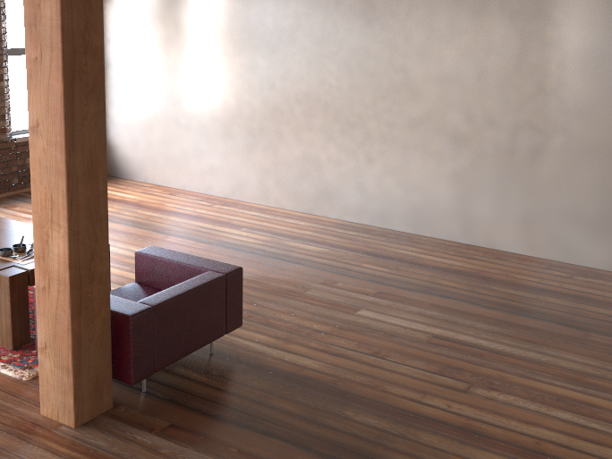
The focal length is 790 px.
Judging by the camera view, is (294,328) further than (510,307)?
No

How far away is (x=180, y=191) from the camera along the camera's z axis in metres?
10.1

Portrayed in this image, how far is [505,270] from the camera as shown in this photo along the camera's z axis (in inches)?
294

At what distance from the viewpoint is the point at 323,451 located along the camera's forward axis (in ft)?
14.9

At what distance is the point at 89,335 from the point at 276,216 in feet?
15.0

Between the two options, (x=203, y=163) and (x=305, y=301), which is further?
(x=203, y=163)

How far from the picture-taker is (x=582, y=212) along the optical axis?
24.6ft

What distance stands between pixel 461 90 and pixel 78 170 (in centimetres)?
461

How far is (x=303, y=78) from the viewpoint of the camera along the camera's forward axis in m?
8.87

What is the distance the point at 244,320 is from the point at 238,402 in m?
1.26

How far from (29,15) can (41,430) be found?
233cm

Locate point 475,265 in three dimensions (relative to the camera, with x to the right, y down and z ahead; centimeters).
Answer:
(163, 34, 759)

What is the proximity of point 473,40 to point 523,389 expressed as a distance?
3813 mm

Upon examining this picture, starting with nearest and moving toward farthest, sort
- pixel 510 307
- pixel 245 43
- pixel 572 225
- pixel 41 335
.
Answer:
pixel 41 335
pixel 510 307
pixel 572 225
pixel 245 43

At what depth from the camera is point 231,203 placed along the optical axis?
9.63 meters

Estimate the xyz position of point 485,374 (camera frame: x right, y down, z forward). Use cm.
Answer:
(122, 98, 543)

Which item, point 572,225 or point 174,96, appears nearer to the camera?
point 572,225

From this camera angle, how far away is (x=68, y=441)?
4623 millimetres

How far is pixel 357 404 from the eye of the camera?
16.5ft

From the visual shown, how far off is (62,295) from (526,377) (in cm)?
303

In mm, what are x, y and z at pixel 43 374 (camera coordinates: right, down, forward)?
(-1515, 829, 4792)

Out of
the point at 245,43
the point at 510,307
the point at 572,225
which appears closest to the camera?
the point at 510,307

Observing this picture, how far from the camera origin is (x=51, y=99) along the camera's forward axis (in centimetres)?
425
